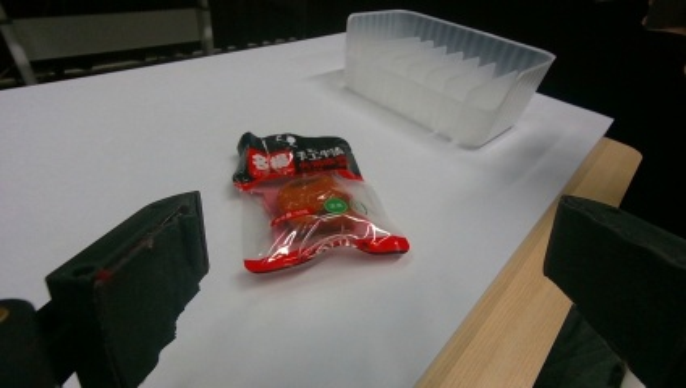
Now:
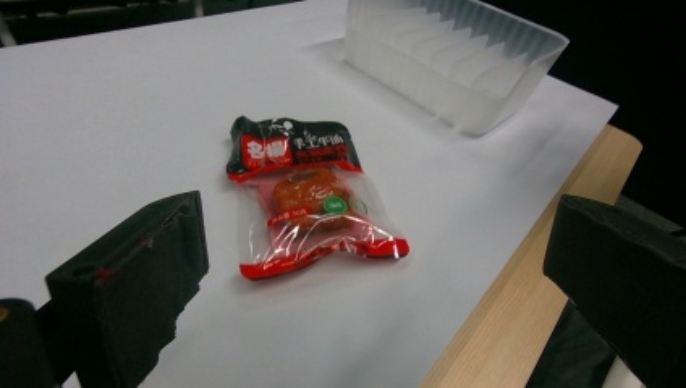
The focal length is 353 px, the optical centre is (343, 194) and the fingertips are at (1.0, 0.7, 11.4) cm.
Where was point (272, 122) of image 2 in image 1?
[276, 137]
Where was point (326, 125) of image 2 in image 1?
[327, 139]
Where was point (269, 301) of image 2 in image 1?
[273, 296]
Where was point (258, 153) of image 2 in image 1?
[263, 165]
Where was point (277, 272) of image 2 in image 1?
[280, 266]
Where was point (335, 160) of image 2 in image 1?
[336, 169]
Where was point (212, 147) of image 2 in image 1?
[220, 162]
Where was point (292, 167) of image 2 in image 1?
[294, 176]
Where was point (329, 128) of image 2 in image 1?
[330, 142]
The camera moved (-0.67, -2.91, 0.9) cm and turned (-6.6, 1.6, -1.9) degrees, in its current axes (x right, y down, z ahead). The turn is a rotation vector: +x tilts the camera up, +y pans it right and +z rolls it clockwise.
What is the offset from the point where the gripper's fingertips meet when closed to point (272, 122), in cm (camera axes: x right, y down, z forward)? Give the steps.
Same point in image 1: (276, 137)
Lens distortion: small
With the camera's turn undone = (276, 137) rotated by (6.6, -1.6, 1.9) degrees = (266, 91)
Shift in y = 91 − 122 = -31 px
Pixels from centre = 91 − 194 = -103 px
Depth = (focal length × move down − pixels from centre × move ahead) / shift = (353 × (-2.91) − (-103) × 0.9) / (-31) = (-1027.23 − (-92.7)) / (-31) = -934.53 / (-31) = 30.1 cm
Right of the camera = (x − centre x) × depth / focal length = (272 − 343) × 30.1 / 353 = -6.1 cm
Down from the camera = (y − centre y) × depth / focal length = (122 − 194) × 30.1 / 353 = -6.1 cm
From the fingertips = (right, down, depth) − fingertips = (-6.1, -6.1, 30.1) − (1.0, 0.7, 11.4) = (-7.1, -6.8, 18.7) cm
If I closed now, would that point be between the fingertips? no
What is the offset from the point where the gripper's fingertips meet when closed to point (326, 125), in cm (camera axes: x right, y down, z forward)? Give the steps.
Same point in image 1: (327, 139)
Lens distortion: small
With the camera's turn undone = (327, 139) rotated by (6.6, -1.6, 1.9) degrees = (319, 96)
Shift in y = 96 − 125 = -29 px
Pixels from centre = 96 − 194 = -98 px
Depth = (focal length × move down − pixels from centre × move ahead) / shift = (353 × (-2.91) − (-98) × 0.9) / (-29) = (-1027.23 − (-88.2)) / (-29) = -939.03 / (-29) = 32.4 cm
Right of the camera = (x − centre x) × depth / focal length = (326 − 343) × 32.4 / 353 = -1.6 cm
Down from the camera = (y − centre y) × depth / focal length = (125 − 194) × 32.4 / 353 = -6.3 cm
From the fingertips = (right, down, depth) − fingertips = (-1.6, -6.3, 32.4) − (1.0, 0.7, 11.4) = (-2.6, -7.0, 21.0) cm
If I closed now, would that point be between the fingertips? no
